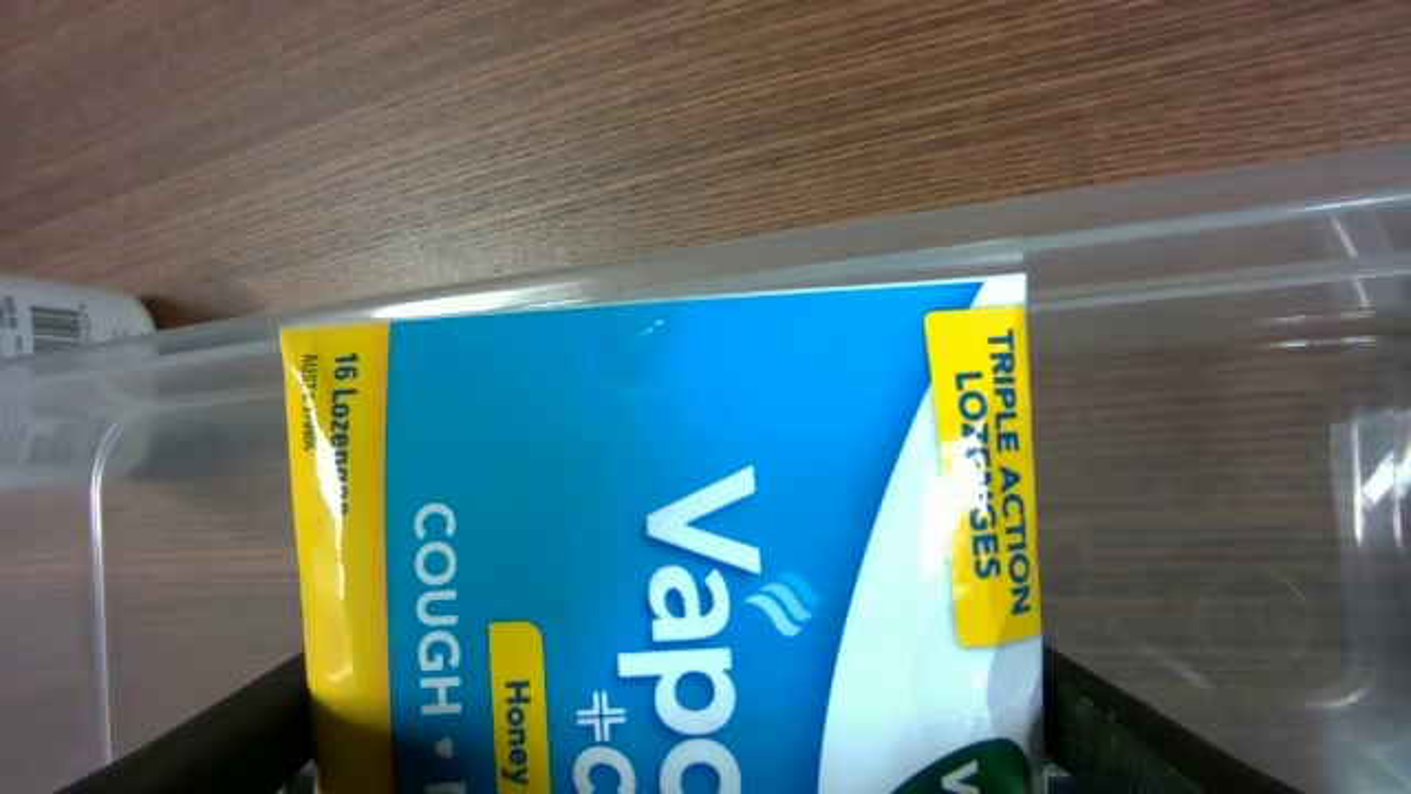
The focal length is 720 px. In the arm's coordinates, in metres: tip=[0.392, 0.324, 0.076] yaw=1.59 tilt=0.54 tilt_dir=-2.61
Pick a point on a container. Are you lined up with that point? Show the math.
Container: pixel (1222, 283)
Spot straight below the gripper: (697, 656)
Gap right in the image ≈ 0.092 m
Gap up in the image ≈ 0.062 m
Image right, in the arm's axes = (cos(yaw), sin(yaw)) = (cos(1.59), sin(1.59)) = (-0.019, 1.000)
Image up, in the arm's axes = (-sin(yaw), cos(yaw)) = (-1.000, -0.019)
Move = gap right * image right + gap up * image up = 0.092 * (-0.019, 1.000) + 0.062 * (-1.000, -0.019) = (-0.064, 0.091) m
New position = tip + move = (0.392, 0.324) + (-0.064, 0.091) = (0.328, 0.415) m
Distance to move = sqrt((-0.064)^2 + 0.091^2) = 0.111 m
Lined up (within 0.02 m)? 0.111 >= 0.02, so no
